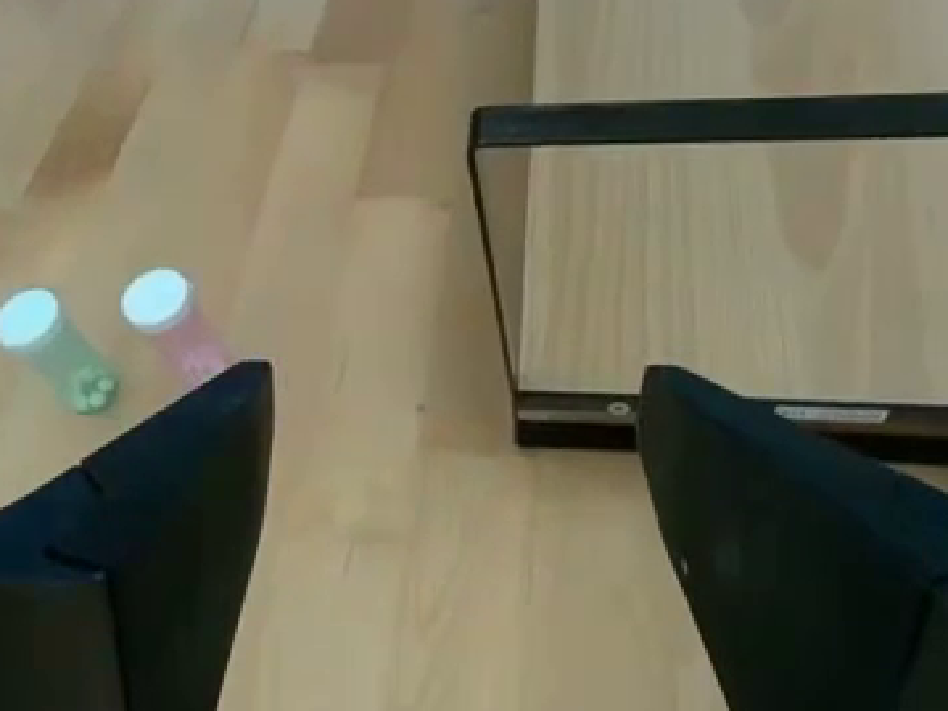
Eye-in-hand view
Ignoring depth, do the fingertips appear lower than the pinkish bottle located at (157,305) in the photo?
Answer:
Yes.
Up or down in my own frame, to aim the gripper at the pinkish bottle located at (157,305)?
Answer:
You'd move down.
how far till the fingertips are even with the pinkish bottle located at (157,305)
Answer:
About 20.5 cm, forward only.
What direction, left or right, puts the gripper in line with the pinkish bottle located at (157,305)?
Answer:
Easy: left.
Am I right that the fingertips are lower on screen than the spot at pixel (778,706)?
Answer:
No.
